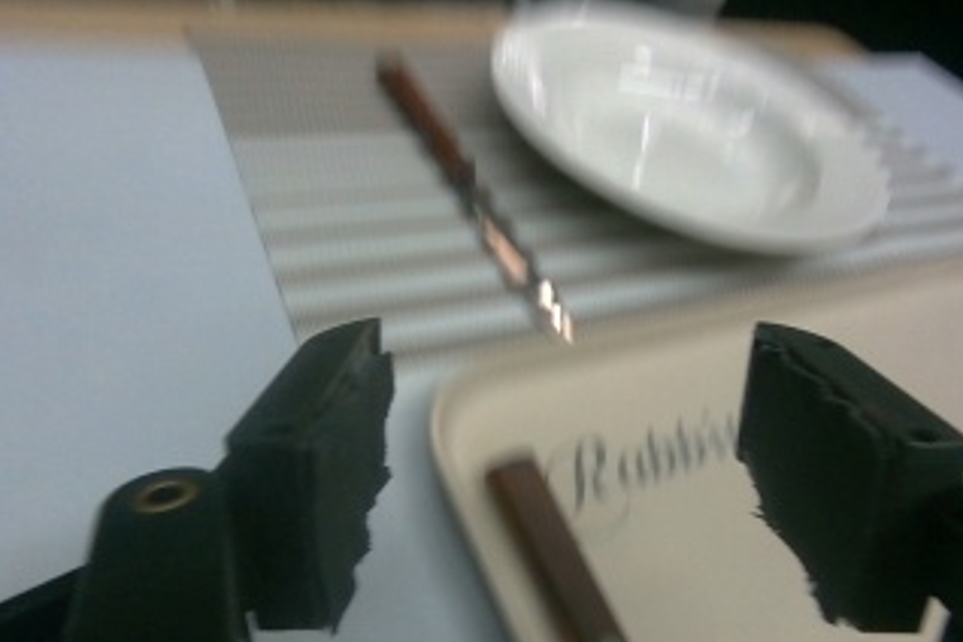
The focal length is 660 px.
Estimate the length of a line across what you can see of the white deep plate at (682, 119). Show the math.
Actual span: about 20.8 cm
Edges: (500, 37), (880, 217)
Apparent span = sqrt((880 - 500)^2 + (217 - 37)^2) = 420 px
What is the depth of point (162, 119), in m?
0.289
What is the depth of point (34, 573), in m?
0.161
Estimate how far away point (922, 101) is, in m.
0.532
